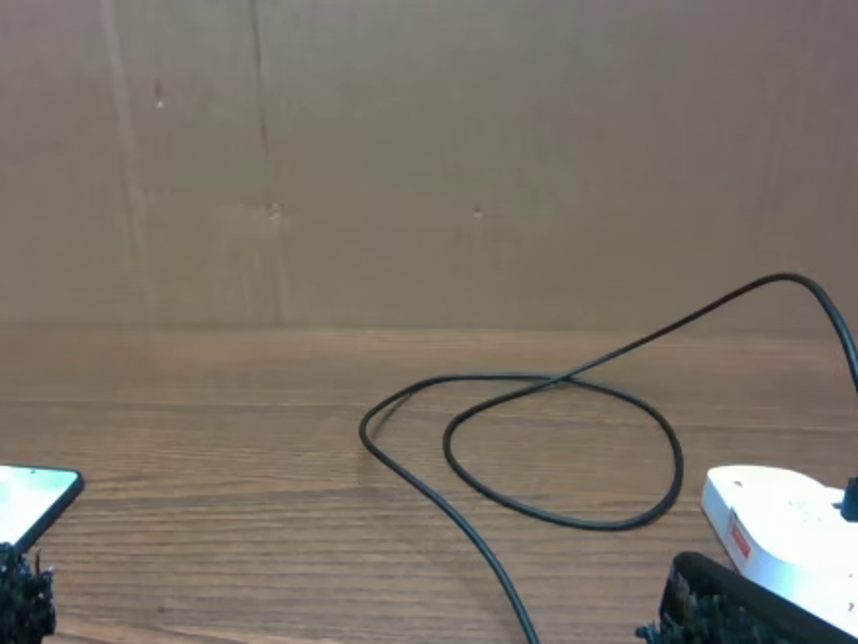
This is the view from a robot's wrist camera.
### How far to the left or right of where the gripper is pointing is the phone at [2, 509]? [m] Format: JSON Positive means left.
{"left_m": 0.223}

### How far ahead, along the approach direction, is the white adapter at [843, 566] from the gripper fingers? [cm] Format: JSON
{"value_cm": 13.5}

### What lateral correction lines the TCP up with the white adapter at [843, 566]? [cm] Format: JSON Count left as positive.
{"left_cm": -20.6}

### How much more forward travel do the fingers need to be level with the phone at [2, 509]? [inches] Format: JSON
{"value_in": 9.6}

